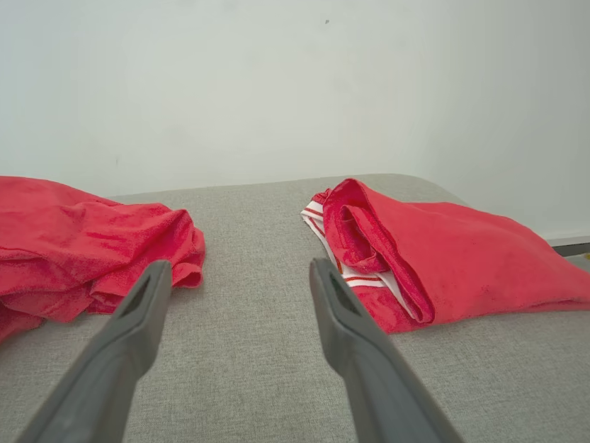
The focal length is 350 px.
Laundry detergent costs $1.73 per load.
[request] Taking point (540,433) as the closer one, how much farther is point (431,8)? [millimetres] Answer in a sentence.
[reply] The depth gap between point (540,433) and the farther point (431,8) is 431 mm.
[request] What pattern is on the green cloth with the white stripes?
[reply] The cloth with the white stripes is red, not green.
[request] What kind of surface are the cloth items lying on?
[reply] A grey, fabric-like surface
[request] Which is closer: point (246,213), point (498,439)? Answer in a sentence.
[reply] Between point (246,213) and point (498,439), the lens is nearest to point (498,439).
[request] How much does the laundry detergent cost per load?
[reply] $1.73 per load
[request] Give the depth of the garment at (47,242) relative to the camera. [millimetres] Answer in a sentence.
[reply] The garment at (47,242) is at a depth of 211 mm.
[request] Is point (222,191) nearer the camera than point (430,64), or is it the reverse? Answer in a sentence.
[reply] Comparing point (222,191) and point (430,64), the smaller distance from the camera belongs to point (222,191).
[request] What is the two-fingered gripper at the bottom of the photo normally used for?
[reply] It is used for grasping and holding objects.
